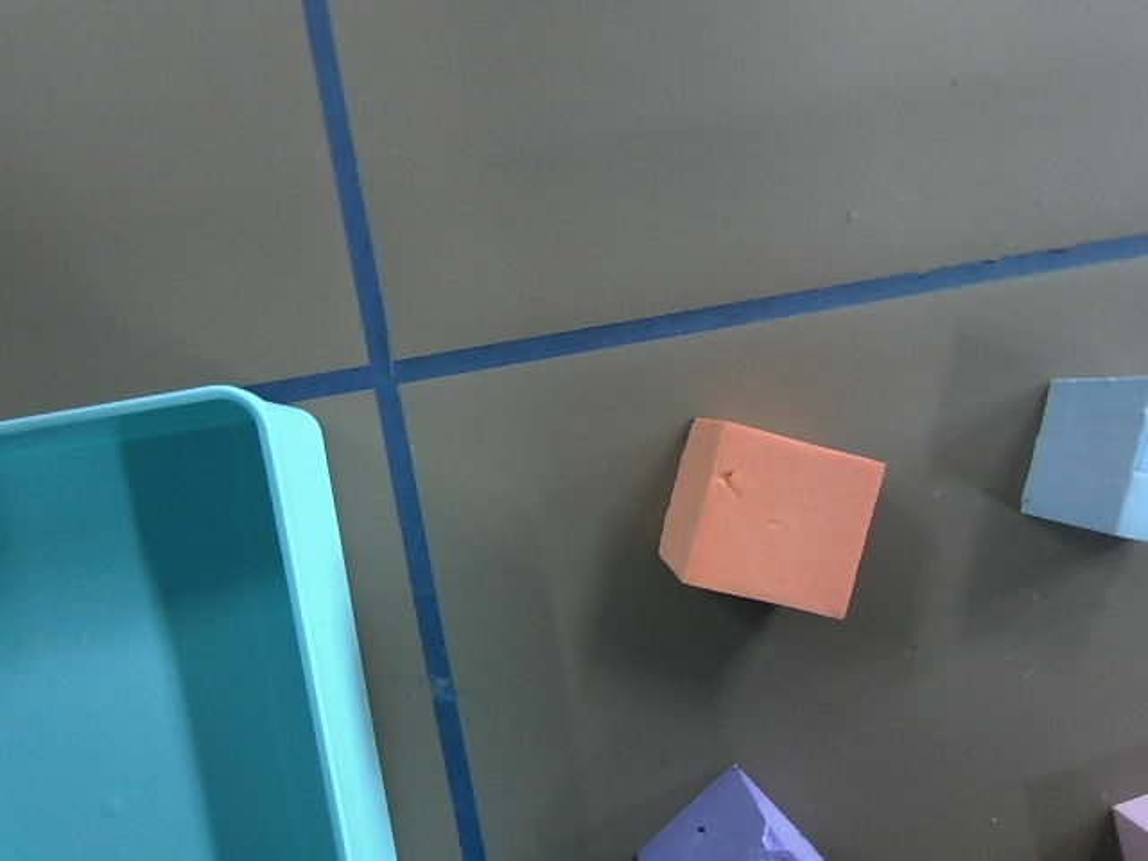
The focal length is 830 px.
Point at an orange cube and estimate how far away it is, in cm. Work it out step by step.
Pixel: (772, 512)
Edge pixels: (748, 596), (789, 438)
Span in the image = √((789 − 748)² + (596 − 438)²) = 163 px
True span ≈ 5.9 cm
Distance from the camera = focal length × true span / span in the image = 830 × 5.9 / 163 = 30.0 cm
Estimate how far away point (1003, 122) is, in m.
0.36
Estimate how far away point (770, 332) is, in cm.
35.9
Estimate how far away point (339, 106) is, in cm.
33.8
